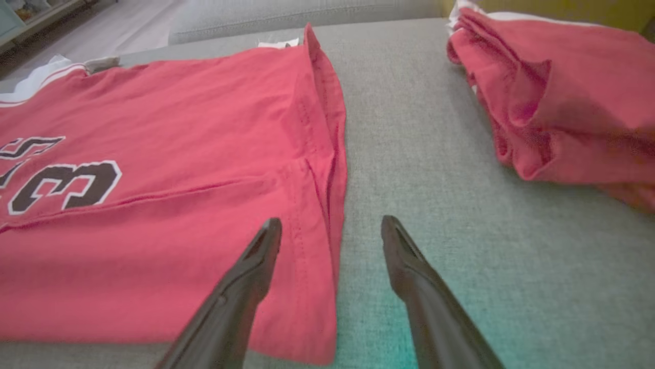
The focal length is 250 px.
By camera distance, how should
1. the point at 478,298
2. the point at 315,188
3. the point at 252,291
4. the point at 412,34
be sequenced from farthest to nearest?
the point at 412,34, the point at 315,188, the point at 478,298, the point at 252,291

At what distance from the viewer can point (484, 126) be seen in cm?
16.1

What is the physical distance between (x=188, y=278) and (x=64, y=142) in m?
0.176

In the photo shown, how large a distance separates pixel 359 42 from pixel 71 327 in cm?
30.0

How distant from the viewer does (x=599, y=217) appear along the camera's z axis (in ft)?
0.398

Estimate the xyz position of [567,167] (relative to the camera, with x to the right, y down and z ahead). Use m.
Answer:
(0.111, -0.017, 0.113)

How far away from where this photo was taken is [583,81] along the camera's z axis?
10.0 centimetres

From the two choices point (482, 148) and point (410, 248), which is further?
point (482, 148)

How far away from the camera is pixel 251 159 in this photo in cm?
15.6

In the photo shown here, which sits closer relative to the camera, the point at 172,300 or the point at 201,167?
the point at 172,300

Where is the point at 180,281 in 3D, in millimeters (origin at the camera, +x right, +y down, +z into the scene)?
(-70, 37, 119)

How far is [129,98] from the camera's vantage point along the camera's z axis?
8.45 inches

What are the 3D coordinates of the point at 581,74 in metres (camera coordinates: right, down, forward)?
(0.110, -0.057, 0.104)

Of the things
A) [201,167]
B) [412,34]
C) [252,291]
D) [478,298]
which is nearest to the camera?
[252,291]

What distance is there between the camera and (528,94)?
0.375ft

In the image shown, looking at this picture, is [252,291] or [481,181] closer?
[252,291]

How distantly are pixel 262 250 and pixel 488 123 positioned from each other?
6.43 inches

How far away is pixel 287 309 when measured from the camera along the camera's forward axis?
0.104m

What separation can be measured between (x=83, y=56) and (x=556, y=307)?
2.224 m

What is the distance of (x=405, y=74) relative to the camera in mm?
202

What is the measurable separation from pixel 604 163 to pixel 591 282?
0.055 meters

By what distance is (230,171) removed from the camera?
0.152 meters

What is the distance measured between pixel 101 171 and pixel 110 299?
94 mm
